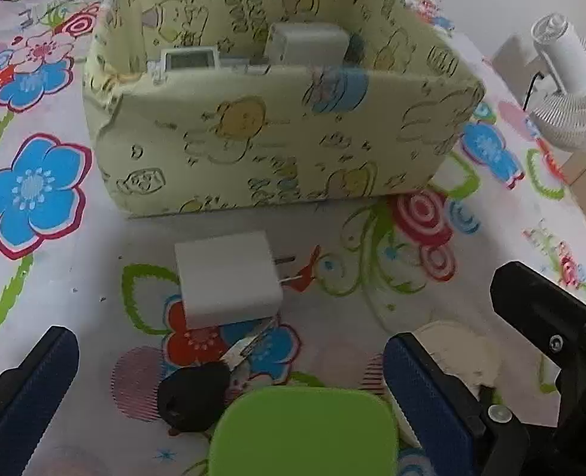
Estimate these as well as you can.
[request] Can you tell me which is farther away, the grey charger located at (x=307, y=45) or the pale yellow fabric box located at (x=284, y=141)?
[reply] The grey charger is further away.
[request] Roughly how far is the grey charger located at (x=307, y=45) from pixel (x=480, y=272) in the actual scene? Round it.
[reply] Just about 20 cm.
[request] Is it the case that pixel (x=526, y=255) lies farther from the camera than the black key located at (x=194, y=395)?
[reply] yes
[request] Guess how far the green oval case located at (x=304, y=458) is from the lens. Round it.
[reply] The depth is 15 cm.
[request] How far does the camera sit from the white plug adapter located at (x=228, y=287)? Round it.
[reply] About 16 cm from the camera.
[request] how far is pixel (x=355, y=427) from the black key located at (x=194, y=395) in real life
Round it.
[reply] That's roughly 8 cm.
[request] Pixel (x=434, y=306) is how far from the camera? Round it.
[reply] 21 cm.
